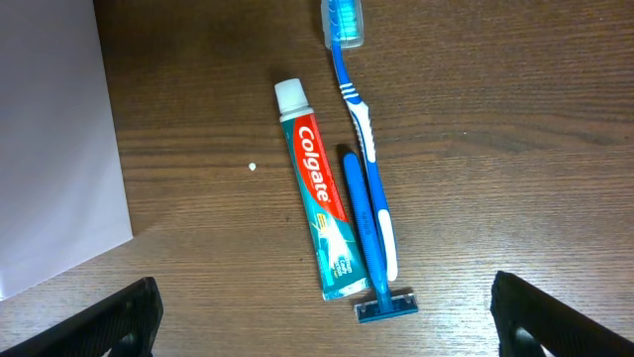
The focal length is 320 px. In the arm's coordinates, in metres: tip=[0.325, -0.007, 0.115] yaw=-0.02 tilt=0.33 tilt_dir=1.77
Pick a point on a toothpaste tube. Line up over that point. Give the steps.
Toothpaste tube: pixel (317, 198)
Spot straight below the gripper: (327, 215)
Gap right in the image: about -0.006 m
Gap up in the image: about 0.011 m
Image right, in the arm's axes = (cos(yaw), sin(yaw)) = (cos(-0.02), sin(-0.02)) = (1.000, -0.020)
Image up, in the arm's axes = (-sin(yaw), cos(yaw)) = (0.020, 1.000)
Move = gap right * image right + gap up * image up = -0.006 * (1.000, -0.020) + 0.011 * (0.020, 1.000) = (-0.006, 0.011) m
Target = tip + move = (0.325, -0.007) + (-0.006, 0.011) = (0.319, 0.004) m
Length of the move = sqrt((-0.006)^2 + 0.011^2) = 0.013 m
Lined up before moving (within 0.02 m)? 0.013 < 0.02, so yes
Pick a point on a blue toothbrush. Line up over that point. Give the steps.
Blue toothbrush: pixel (358, 109)
Spot straight below the gripper: (327, 215)
Gap right in the image: about 0.018 m
Gap up in the image: about 0.066 m
Image right, in the arm's axes = (cos(yaw), sin(yaw)) = (cos(-0.02), sin(-0.02)) = (1.000, -0.020)
Image up, in the arm's axes = (-sin(yaw), cos(yaw)) = (0.020, 1.000)
Move = gap right * image right + gap up * image up = 0.018 * (1.000, -0.020) + 0.066 * (0.020, 1.000) = (0.019, 0.066) m
Target = tip + move = (0.325, -0.007) + (0.019, 0.066) = (0.344, 0.059) m
Length of the move = sqrt(0.019^2 + 0.066^2) = 0.069 m
Lined up before moving (within 0.02 m)? 0.069 >= 0.02, so no
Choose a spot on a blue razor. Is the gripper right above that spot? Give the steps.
Blue razor: pixel (367, 247)
Spot straight below the gripper: (327, 215)
Gap right in the image: about 0.025 m
Gap up in the image: about -0.020 m
Image right, in the arm's axes = (cos(yaw), sin(yaw)) = (cos(-0.02), sin(-0.02)) = (1.000, -0.020)
Image up, in the arm's axes = (-sin(yaw), cos(yaw)) = (0.020, 1.000)
Move = gap right * image right + gap up * image up = 0.025 * (1.000, -0.020) + (-0.020) * (0.020, 1.000) = (0.025, -0.021) m
Target = tip + move = (0.325, -0.007) + (0.025, -0.021) = (0.350, -0.028) m
Length of the move = sqrt(0.025^2 + (-0.021)^2) = 0.033 m
Lined up (within 0.02 m)? 0.033 >= 0.02, so no
